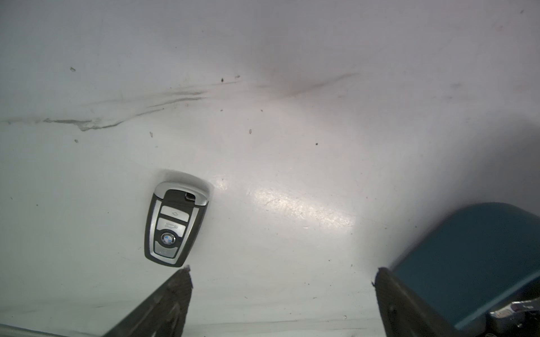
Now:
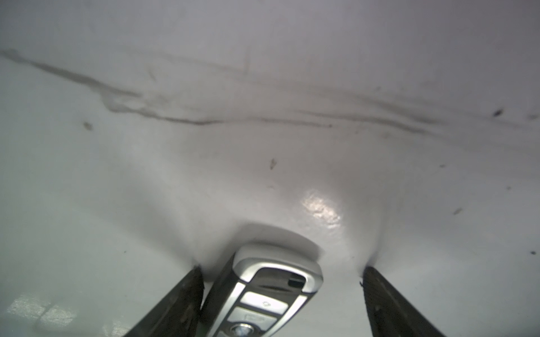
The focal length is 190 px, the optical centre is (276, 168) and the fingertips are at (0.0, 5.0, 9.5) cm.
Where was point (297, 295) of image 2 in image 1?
[192, 207]
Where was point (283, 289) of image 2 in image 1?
[183, 202]
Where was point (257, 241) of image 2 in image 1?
[167, 180]
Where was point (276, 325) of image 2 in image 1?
[186, 231]
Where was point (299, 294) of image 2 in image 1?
[194, 206]
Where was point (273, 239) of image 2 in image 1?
[175, 179]
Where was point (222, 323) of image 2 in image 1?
[154, 232]
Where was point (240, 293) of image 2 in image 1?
[160, 207]
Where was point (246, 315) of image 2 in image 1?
[166, 224]
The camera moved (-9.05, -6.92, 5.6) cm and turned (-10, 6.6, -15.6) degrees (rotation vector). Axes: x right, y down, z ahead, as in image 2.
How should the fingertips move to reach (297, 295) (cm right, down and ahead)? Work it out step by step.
Match in image 1: (192, 207)
Lens distortion: small
Corrected for the turn = (192, 207) rotated by (10, -6.6, 15.6) degrees = (162, 147)
Parallax in y = 147 - 295 = -148 px
Pixels from centre = 147 - 168 = -21 px
Depth = (focal length * move down - pixels from centre * move ahead) / parallax = (190 * (-6.92) - (-21) * 5.6) / (-148) = (-1314.8 - (-117.6)) / (-148) = -1197.2 / (-148) = 8.1 cm
Right of the camera ≈ 0.9 cm
Down from the camera ≈ 5.0 cm
Offset = (right, down, depth) - fingertips = (0.9, 5.0, 8.1) - (0.0, 5.0, 9.5) = (0.9, 0.0, -1.4) cm
Would closing now pinch that exact spot? yes
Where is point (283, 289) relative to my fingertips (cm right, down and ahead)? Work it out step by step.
Match in image 1: (183, 202)
Lens distortion: small
Corrected for the turn = (183, 202) rotated by (10, -6.6, 15.6) degrees = (153, 139)
Parallax in y = 139 - 289 = -150 px
Pixels from centre = 139 - 168 = -29 px
Depth = (focal length * move down - pixels from centre * move ahead) / parallax = (190 * (-6.92) - (-29) * 5.6) / (-150) = (-1314.8 - (-162.4)) / (-150) = -1152.4 / (-150) = 7.7 cm
Right of the camera ≈ 0.3 cm
Down from the camera ≈ 4.6 cm
Offset = (right, down, depth) - fingertips = (0.3, 4.6, 7.7) - (0.0, 5.0, 9.5) = (0.3, -0.4, -1.8) cm
Would closing now pinch that exact spot? maybe
